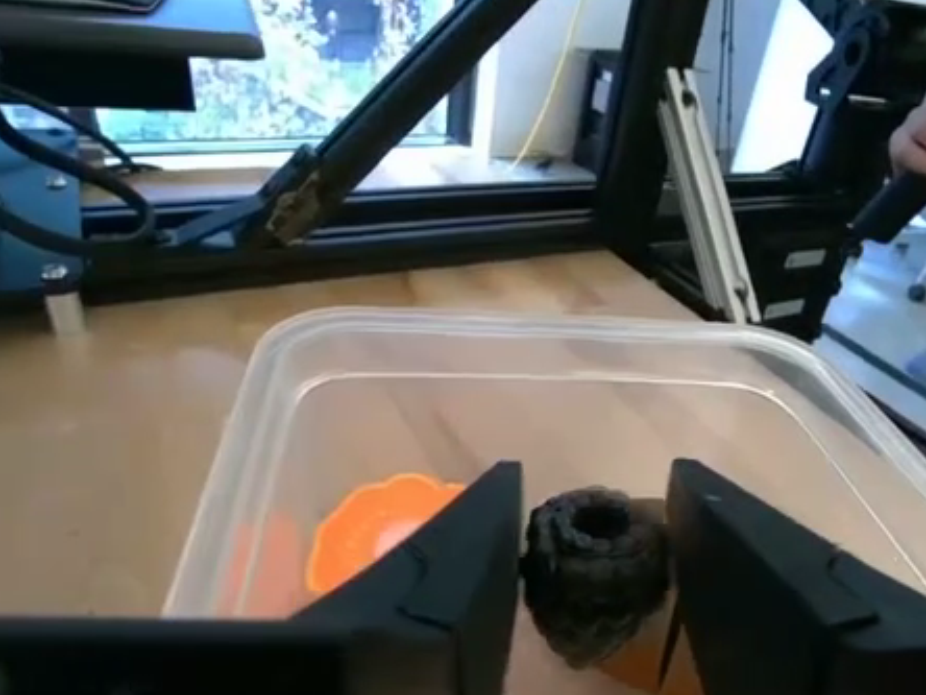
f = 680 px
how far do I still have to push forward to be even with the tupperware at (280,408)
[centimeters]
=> 5.3
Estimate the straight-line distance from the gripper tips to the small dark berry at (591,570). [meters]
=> 0.017
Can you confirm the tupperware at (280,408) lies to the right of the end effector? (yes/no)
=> no
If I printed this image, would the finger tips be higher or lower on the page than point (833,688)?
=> higher
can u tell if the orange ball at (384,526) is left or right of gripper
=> left
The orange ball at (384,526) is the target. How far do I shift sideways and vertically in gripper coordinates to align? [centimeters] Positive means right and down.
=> -5.1, 4.7
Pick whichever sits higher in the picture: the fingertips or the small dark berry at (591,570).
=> the fingertips
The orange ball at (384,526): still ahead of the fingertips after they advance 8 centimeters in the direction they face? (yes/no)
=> no
